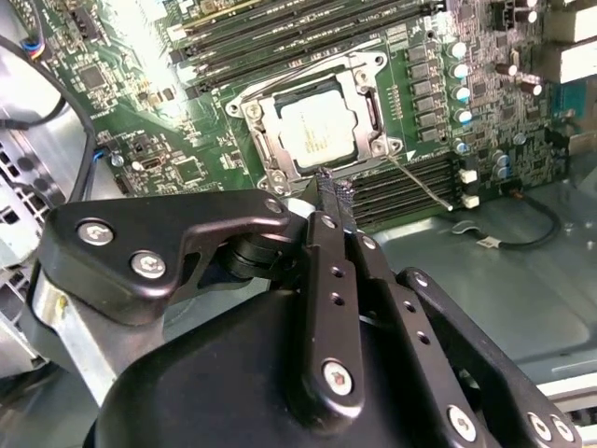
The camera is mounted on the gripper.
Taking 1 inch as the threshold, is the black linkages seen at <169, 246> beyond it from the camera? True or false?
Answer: true
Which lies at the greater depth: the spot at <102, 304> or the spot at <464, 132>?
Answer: the spot at <464, 132>
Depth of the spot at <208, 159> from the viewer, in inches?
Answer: 10 inches
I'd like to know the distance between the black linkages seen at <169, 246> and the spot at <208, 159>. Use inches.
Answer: 7 inches
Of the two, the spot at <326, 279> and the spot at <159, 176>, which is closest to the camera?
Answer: the spot at <326, 279>
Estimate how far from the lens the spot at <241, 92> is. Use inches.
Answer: 9 inches
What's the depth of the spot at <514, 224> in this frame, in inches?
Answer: 10 inches
